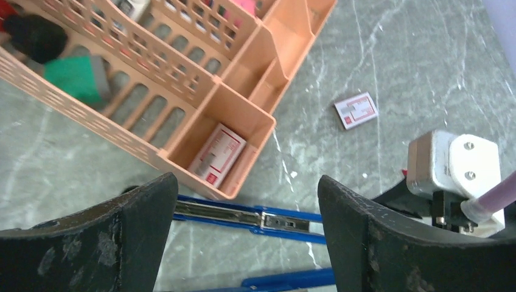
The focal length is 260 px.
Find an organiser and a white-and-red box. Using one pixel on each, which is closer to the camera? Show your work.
Organiser: pixel (201, 58), depth: about 32.3 cm
White-and-red box: pixel (217, 155), depth: about 28.9 cm
Comparison: 28.9 < 32.3
Closer: white-and-red box
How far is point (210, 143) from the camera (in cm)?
28.9
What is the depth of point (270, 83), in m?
0.327
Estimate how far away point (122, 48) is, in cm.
26.4
